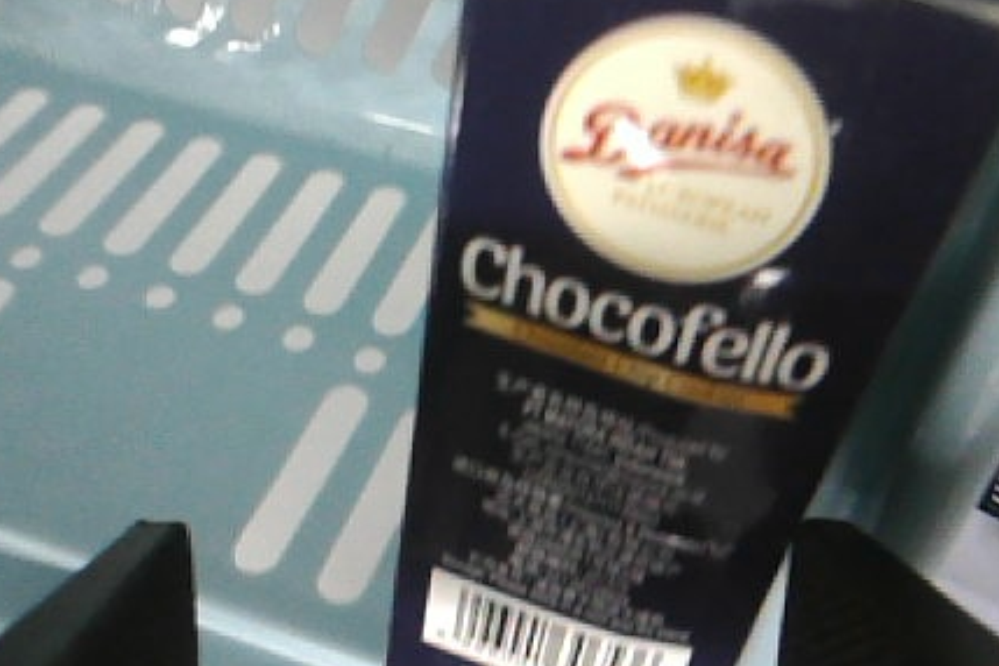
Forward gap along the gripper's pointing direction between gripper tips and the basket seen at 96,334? Approximately 142 mm.
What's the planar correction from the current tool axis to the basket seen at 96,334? Go 88 mm to the left and 24 mm down.
